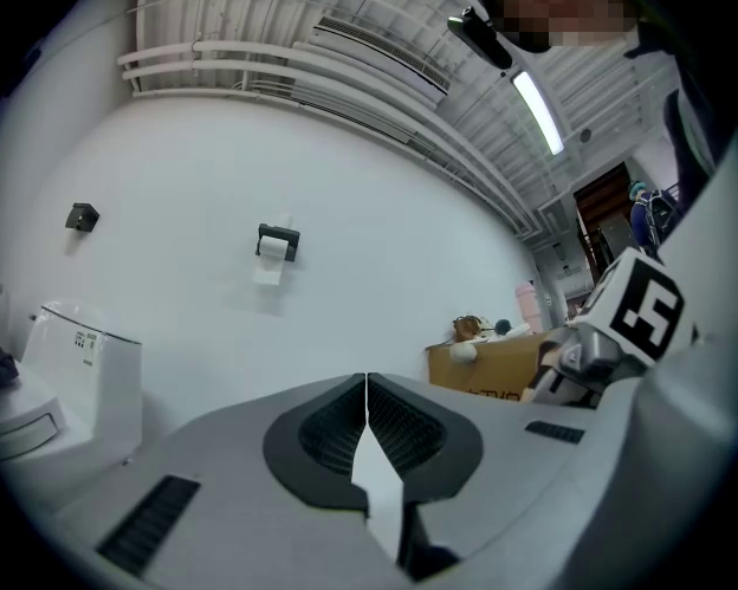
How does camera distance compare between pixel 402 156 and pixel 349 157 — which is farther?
pixel 402 156

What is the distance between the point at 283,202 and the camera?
0.785 m

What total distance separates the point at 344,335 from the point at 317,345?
0.404 feet

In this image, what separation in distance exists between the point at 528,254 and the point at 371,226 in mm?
3741

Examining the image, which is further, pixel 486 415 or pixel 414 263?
pixel 414 263

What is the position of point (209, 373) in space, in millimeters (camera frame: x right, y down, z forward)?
(-541, 272, 461)

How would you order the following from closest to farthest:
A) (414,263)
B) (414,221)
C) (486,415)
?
1. (486,415)
2. (414,263)
3. (414,221)

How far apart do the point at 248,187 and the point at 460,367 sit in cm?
133.2

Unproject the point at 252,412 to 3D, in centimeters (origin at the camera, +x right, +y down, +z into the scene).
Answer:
(-5.0, 5.1, 6.1)

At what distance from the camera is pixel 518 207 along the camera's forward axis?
2.285m

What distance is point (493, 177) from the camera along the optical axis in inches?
73.99

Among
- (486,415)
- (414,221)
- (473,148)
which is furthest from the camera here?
(473,148)

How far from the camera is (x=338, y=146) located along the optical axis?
1.150 meters

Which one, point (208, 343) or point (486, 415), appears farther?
point (208, 343)

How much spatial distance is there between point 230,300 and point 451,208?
77.21 inches

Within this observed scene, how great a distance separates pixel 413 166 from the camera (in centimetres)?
160.5

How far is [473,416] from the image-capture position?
60 mm

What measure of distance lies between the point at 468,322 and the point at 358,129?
1972mm

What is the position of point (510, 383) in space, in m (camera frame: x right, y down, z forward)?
(0.498, 0.316, 0.501)

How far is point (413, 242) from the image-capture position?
1146mm

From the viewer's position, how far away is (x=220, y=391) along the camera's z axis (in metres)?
0.459

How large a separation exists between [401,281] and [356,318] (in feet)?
1.164

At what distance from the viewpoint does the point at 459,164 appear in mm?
1805
